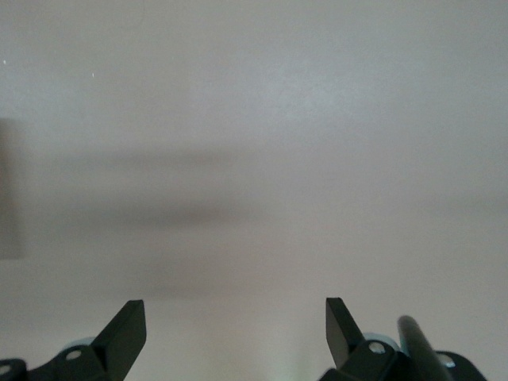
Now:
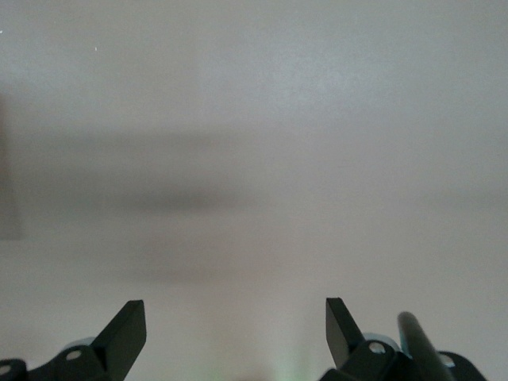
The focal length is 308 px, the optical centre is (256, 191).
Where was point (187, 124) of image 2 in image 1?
[180, 142]
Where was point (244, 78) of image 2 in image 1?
[233, 97]
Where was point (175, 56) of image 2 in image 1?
[168, 79]
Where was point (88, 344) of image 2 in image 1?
on the gripper
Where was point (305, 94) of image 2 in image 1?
[292, 112]
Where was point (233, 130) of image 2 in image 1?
[225, 147]
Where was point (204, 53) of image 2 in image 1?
[195, 75]
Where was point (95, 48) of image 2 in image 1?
[92, 74]
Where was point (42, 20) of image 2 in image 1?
[43, 49]
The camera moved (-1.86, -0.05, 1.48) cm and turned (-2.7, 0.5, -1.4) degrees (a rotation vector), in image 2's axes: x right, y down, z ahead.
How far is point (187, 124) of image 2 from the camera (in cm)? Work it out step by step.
In image 1: (180, 142)
Lens distortion: small
Without the rotation = (180, 142) rotated by (2.7, -0.5, 1.4) degrees = (178, 125)
Shift in x = 178 - 187 = -9 px, too small to triangulate
Estimated depth: about 49.8 cm
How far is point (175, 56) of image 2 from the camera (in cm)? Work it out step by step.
In image 1: (168, 79)
Lens distortion: small
Without the rotation = (168, 79) rotated by (2.7, -0.5, 1.4) degrees = (166, 60)
Shift in x = 166 - 175 = -9 px, too small to triangulate
Estimated depth: about 46.8 cm
